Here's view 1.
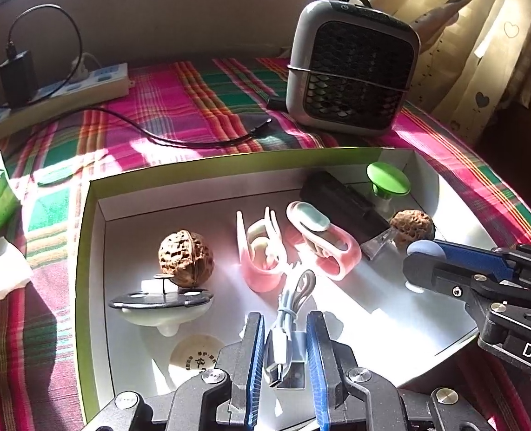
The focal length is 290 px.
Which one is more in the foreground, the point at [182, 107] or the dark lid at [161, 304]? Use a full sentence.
Comparing the point at [182, 107] with the dark lid at [161, 304], the nearer to the camera is the dark lid at [161, 304].
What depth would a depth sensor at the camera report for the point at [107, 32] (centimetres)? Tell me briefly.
The depth of the point at [107, 32] is 35.6 centimetres.
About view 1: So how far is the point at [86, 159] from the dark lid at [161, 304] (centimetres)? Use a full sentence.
The dark lid at [161, 304] lies at a distance from the point at [86, 159] of about 18.0 centimetres.
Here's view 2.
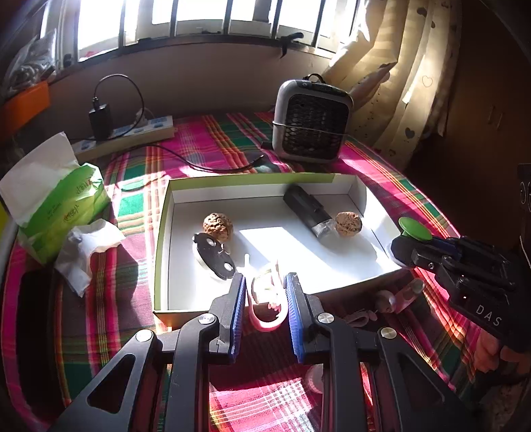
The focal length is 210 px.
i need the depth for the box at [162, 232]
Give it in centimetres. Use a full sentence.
The range from the camera to the box at [162, 232] is 16.5 centimetres.
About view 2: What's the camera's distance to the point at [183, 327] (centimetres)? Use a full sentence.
The point at [183, 327] has a depth from the camera of 7.0 centimetres.
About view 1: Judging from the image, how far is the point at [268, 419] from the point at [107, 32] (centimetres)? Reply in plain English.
Straight-line distance, the point at [268, 419] to the point at [107, 32]: 54.7 centimetres.
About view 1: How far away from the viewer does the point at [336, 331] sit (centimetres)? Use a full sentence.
Measured from the camera, the point at [336, 331] is 13.5 centimetres away.
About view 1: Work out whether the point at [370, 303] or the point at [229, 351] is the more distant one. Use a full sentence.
Ranking the point at [370, 303] and the point at [229, 351] by depth, the farther comes out as the point at [370, 303].
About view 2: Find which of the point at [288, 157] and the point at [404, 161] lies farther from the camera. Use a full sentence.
In terms of distance to the camera, between the point at [288, 157] and the point at [404, 161] the larger belongs to the point at [404, 161].
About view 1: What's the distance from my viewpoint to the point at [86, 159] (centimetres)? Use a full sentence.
The image puts the point at [86, 159] at a depth of 20.9 centimetres.
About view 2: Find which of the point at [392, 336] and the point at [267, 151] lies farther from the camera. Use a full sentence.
Of the point at [392, 336] and the point at [267, 151], the one sitting further away is the point at [267, 151].
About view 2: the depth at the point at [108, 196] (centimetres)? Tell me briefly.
The depth of the point at [108, 196] is 21.7 centimetres.
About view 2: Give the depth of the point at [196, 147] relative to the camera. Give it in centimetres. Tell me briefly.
The scene depth at the point at [196, 147] is 33.3 centimetres.
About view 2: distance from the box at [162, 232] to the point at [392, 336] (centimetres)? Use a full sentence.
The direct distance between the box at [162, 232] and the point at [392, 336] works out to 17.8 centimetres.
